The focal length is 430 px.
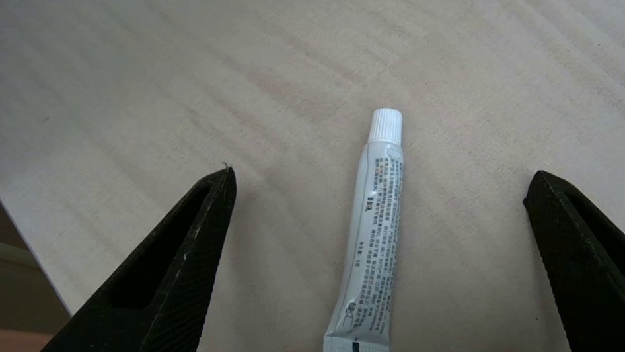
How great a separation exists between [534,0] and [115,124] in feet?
0.499

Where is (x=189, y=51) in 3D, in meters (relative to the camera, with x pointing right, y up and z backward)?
(-0.045, 0.046, -0.165)

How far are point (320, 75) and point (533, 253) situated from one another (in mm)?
90

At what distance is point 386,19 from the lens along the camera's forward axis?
0.153 m

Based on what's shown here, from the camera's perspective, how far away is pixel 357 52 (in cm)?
15.1

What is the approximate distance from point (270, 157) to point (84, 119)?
0.073m

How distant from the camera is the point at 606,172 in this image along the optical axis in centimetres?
12.1

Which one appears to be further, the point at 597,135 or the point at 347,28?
the point at 347,28

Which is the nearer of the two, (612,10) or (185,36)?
(612,10)

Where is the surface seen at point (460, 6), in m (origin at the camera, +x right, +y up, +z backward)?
(0.052, 0.059, -0.148)

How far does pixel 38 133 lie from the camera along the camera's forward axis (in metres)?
0.165

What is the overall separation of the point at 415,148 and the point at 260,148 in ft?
0.169

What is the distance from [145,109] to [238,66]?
3.7 cm

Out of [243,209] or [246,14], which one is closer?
[243,209]

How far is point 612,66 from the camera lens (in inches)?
5.09

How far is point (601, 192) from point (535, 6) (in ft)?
0.217

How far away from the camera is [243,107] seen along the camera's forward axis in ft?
0.502

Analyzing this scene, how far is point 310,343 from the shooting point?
121mm

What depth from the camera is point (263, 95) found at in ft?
0.502

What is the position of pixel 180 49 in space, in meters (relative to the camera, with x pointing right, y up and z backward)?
(-0.049, 0.047, -0.166)

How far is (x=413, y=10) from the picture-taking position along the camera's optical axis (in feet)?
0.498
